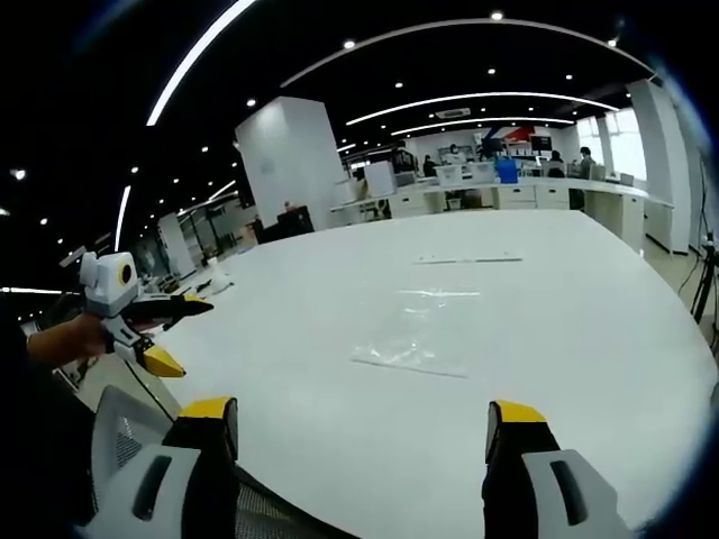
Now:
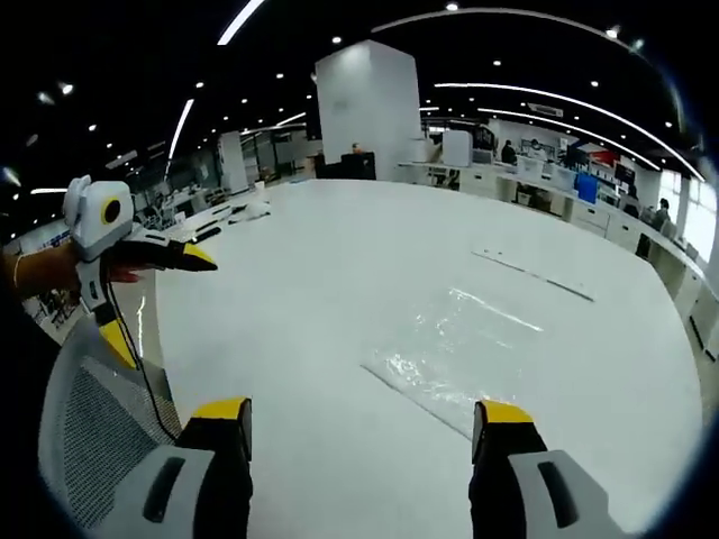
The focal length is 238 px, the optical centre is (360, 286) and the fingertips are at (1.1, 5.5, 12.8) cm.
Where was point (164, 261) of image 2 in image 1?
[170, 311]
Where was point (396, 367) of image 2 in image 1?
[379, 352]
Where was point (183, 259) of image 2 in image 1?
[187, 306]
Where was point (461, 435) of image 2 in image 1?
[447, 376]
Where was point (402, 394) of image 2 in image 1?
[390, 367]
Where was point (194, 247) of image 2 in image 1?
[193, 296]
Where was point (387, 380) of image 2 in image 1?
[374, 362]
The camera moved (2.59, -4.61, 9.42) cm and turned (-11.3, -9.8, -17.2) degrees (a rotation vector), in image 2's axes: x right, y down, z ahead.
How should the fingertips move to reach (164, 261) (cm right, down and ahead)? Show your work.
Same point in image 1: (170, 311)
Lens distortion: too large to triangulate
Depth by eye ~ 20.5 cm
Right of the camera ~ -22.8 cm
Down from the camera ~ -2.9 cm
Offset = (right, down, depth) - fingertips = (-22.8, -2.9, 20.5) - (1.1, 5.5, 12.8) = (-23.9, -8.4, 7.7) cm
Between the fingers? no
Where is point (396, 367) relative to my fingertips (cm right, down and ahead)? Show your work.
Same point in image 1: (379, 352)
Lens distortion: small
Corrected for the turn = (379, 352) rotated by (11.3, 9.8, 17.2) degrees = (406, 314)
Parallax in y = 314 - 367 = -53 px
Pixels from centre = 314 - 286 = 28 px
Depth = (focal length * move down - pixels from centre * move ahead) / parallax = (238 * (-4.61) - 28 * 9.42) / (-53) = (-1097.18 - 263.76) / (-53) = -1360.94 / (-53) = 25.7 cm
Right of the camera ~ 4.1 cm
Down from the camera ~ 9.2 cm
Offset = (right, down, depth) - fingertips = (4.1, 9.2, 25.7) - (1.1, 5.5, 12.8) = (3.0, 3.7, 12.9) cm
Between the fingers? no
